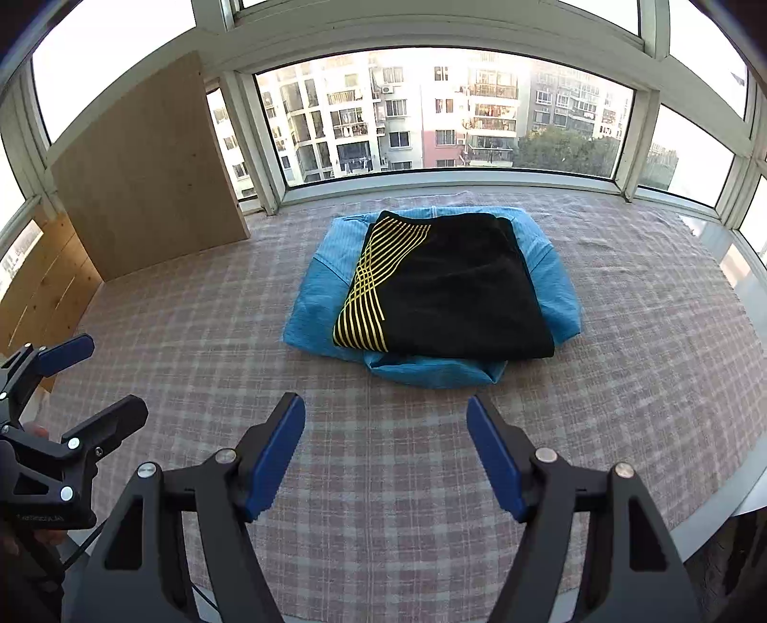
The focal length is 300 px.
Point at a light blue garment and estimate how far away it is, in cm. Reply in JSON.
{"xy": [326, 284], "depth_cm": 37.3}
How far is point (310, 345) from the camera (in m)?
0.341
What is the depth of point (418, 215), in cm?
45.6
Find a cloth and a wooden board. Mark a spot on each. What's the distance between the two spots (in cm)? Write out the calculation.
Cloth: at (443, 286), depth ≈ 35.1 cm
Wooden board: at (171, 189), depth ≈ 42.5 cm
Offset across the image ≈ 53.4 cm
Depth offset = 42.5 − 35.1 = 7.4 cm
Distance = √(offset across the image² + depth offset²) = √(53.4² + 7.4²) = 53.9 cm
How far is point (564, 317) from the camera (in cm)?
30.0
